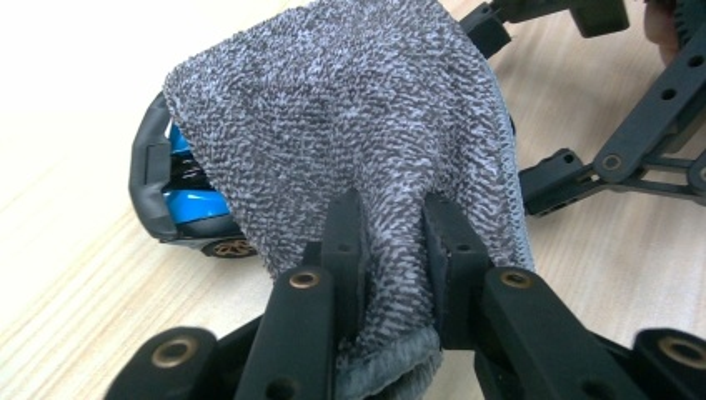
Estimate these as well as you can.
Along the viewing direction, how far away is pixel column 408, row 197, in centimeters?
9 centimeters
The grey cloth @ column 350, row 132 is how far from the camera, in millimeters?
106 millimeters
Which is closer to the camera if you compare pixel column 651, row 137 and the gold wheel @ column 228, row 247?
pixel column 651, row 137
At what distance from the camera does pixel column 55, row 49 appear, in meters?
0.21 meters
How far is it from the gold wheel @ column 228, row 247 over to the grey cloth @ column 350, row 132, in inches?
3 inches
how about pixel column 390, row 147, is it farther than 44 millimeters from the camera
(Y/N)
Y
